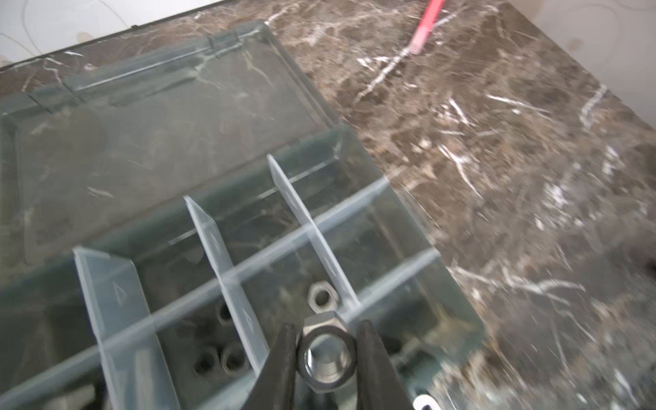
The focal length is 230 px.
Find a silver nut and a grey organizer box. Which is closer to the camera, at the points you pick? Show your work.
Silver nut: pixel (329, 318), depth ~ 8.6 cm
Grey organizer box: pixel (304, 218), depth ~ 18.4 cm
Comparison: 8.6 < 18.4
Answer: silver nut
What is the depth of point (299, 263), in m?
0.215
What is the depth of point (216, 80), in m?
0.279
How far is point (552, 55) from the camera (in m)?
0.347
